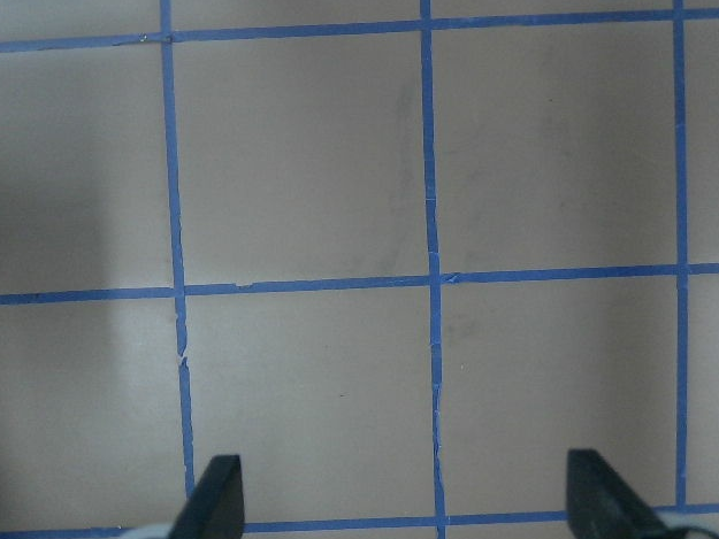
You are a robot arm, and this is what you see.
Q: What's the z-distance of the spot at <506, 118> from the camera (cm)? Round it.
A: 50
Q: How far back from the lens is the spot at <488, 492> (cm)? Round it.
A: 52
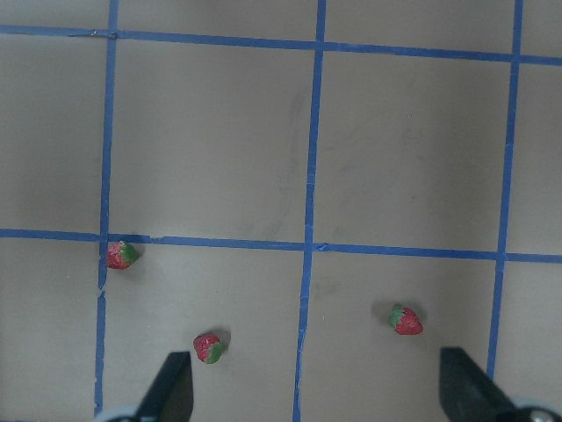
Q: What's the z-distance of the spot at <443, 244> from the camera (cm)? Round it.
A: 49
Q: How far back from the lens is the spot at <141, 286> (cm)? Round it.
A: 49
